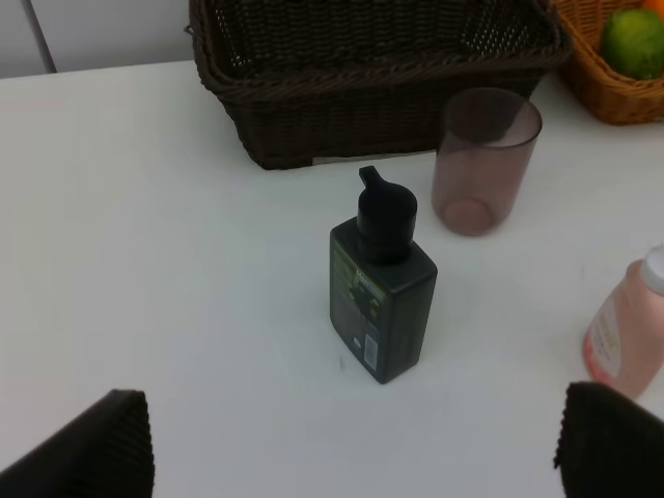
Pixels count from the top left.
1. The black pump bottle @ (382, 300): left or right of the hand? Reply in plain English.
The black pump bottle @ (382, 300) is positioned to the gripper's right.
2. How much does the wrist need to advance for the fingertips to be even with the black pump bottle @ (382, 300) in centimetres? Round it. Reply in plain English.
Moving straight along its axis, the tool tip reaches the level of the black pump bottle @ (382, 300) after 20cm.
